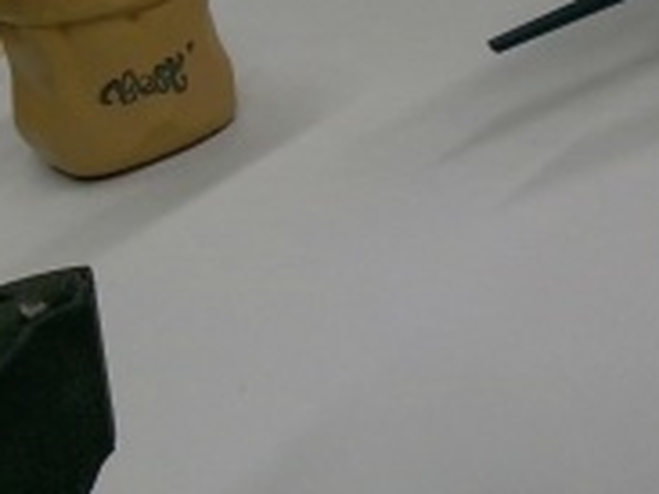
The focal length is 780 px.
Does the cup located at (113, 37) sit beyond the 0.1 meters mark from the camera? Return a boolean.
true

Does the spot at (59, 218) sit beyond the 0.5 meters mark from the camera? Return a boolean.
false

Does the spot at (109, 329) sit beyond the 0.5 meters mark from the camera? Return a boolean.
false

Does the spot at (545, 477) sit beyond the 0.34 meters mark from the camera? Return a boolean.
false

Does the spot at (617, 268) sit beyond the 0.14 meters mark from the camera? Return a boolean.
true

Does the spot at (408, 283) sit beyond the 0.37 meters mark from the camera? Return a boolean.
false

